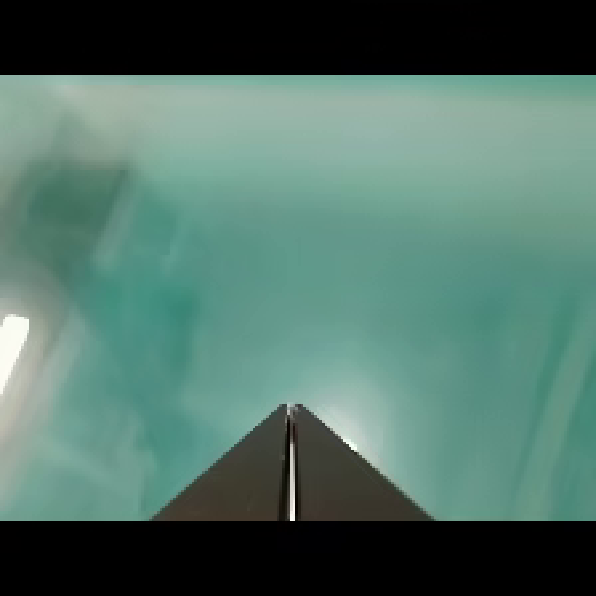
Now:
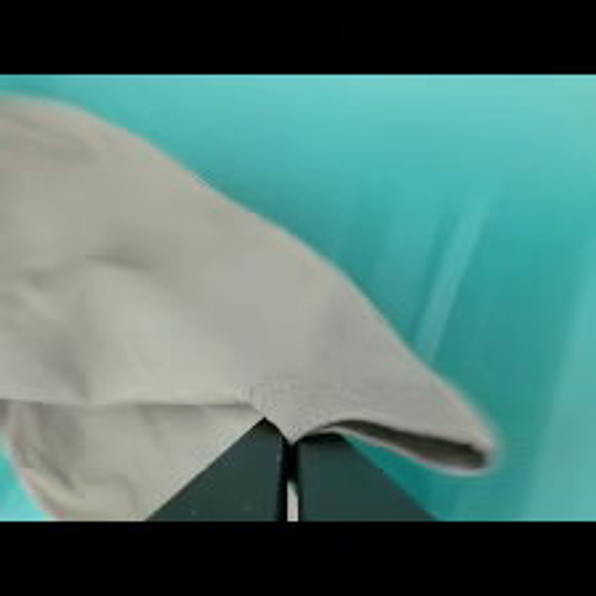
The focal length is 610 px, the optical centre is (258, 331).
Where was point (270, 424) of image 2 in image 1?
on the gripper
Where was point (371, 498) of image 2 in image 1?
on the gripper
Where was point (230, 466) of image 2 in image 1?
on the gripper
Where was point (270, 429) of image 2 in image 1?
on the gripper
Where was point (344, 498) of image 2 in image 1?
on the gripper
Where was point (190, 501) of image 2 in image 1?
on the gripper
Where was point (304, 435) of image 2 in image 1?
on the gripper
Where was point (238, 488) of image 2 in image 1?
on the gripper
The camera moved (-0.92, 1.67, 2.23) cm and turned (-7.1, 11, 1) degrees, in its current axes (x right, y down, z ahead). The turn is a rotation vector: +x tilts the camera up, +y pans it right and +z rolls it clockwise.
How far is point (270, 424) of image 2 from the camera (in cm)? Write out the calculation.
In image 1: it moves with the camera, so can't triangulate
Depth by eye ≈ 15.0 cm
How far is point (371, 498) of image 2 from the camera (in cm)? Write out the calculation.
In image 1: it moves with the camera, so can't triangulate
Depth by eye ≈ 11.0 cm
